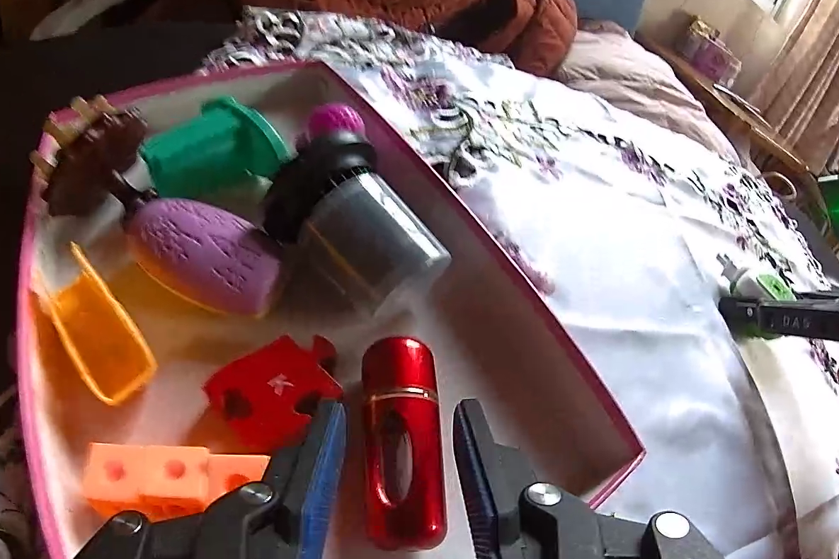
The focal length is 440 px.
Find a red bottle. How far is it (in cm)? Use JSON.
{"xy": [406, 508], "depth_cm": 11.4}
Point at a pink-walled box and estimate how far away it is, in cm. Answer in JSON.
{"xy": [500, 345], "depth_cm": 18.6}
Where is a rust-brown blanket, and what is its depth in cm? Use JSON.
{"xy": [515, 13], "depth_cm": 55.9}
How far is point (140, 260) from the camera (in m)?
0.153
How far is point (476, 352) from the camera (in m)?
0.182
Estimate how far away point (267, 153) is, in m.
0.197
